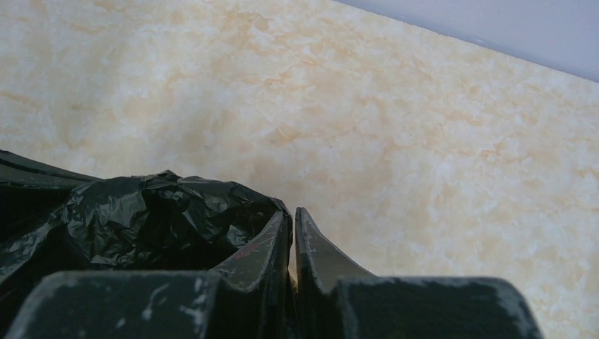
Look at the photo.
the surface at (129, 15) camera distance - 49.6 centimetres.
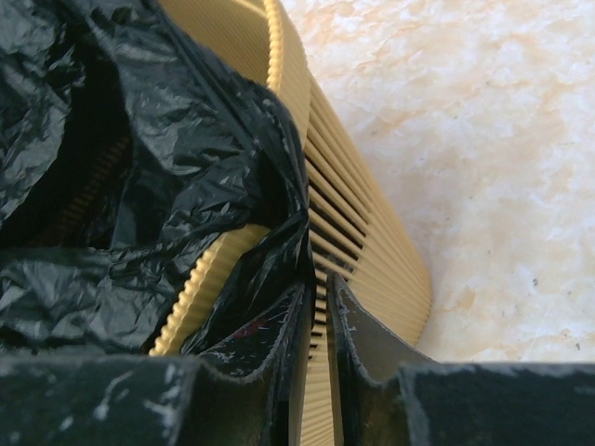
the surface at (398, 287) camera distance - 26.5 centimetres.
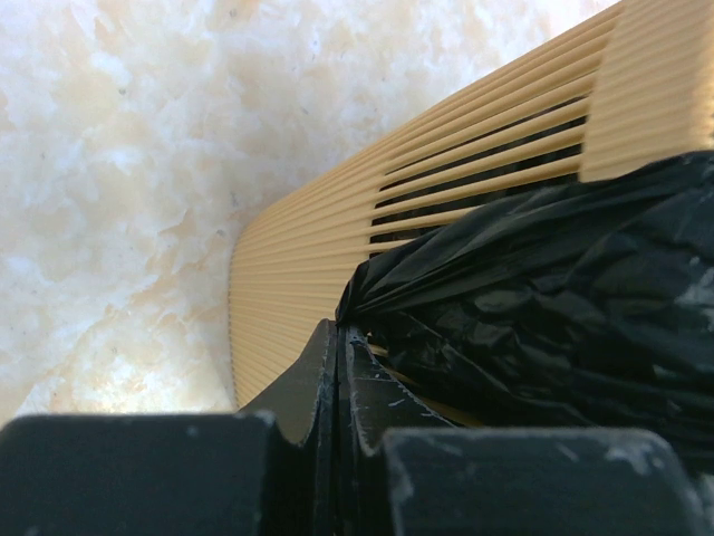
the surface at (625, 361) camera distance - 9.9 centimetres.
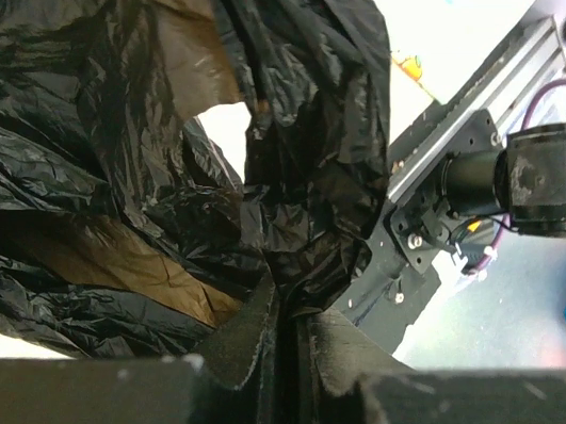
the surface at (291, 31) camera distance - 10.6 centimetres.
